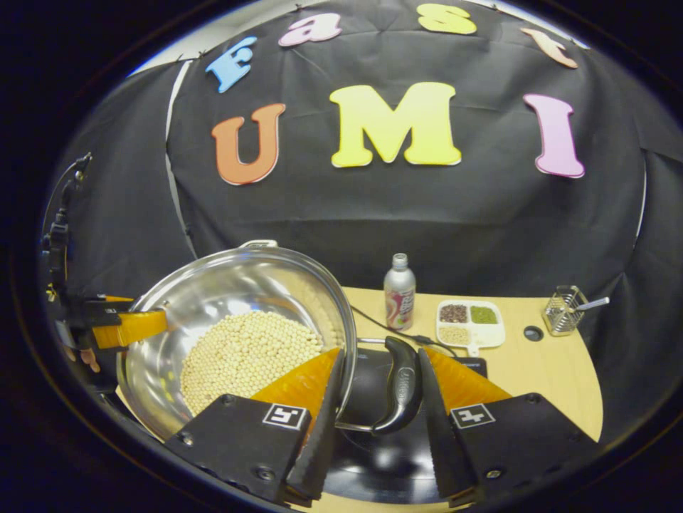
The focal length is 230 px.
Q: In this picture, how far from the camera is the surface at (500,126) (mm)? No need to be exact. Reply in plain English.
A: The z-distance from the camera to the surface at (500,126) is 388 millimeters.
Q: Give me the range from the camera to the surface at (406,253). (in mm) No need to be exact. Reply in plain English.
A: The surface at (406,253) appears at a camera distance of 661 millimeters.
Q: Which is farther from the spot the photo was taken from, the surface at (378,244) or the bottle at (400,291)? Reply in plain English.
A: Between the surface at (378,244) and the bottle at (400,291), the greater distance from the camera belongs to the surface at (378,244).
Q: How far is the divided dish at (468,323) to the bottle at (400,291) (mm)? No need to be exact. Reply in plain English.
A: Taking depth into account, the divided dish at (468,323) and the bottle at (400,291) are 195 millimeters apart.
